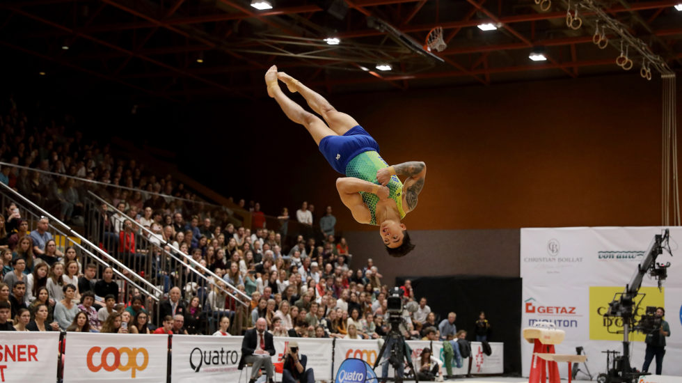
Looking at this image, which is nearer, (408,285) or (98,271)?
(98,271)

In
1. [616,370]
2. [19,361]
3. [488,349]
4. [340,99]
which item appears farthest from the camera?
[340,99]

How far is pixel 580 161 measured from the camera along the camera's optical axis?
22.5m

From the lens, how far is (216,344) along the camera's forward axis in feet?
40.7

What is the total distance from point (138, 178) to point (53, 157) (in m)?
3.17

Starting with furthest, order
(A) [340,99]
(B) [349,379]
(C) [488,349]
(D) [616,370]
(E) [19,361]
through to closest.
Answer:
(A) [340,99] → (C) [488,349] → (D) [616,370] → (B) [349,379] → (E) [19,361]

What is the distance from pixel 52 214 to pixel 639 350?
48.3ft

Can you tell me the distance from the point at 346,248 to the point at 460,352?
5.45 m

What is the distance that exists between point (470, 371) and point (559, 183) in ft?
20.8

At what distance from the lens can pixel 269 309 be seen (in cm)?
1504

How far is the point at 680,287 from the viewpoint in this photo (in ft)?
65.8

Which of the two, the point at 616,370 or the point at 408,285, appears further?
the point at 408,285

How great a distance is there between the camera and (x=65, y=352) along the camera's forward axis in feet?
32.3

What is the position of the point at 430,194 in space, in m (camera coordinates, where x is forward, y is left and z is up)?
(24.22, -2.78, -0.10)

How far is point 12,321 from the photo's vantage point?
10.4 meters

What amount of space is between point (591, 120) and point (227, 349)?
14086mm

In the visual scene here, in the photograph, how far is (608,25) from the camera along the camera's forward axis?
1744cm

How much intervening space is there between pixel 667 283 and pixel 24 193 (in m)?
15.7

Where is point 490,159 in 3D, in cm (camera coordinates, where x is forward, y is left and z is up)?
(2366, -454, 98)

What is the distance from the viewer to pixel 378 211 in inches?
313

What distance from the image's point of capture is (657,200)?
21453 mm

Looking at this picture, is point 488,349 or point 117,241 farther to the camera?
point 488,349

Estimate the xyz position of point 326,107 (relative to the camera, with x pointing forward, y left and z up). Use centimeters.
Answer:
(858, 16, 92)
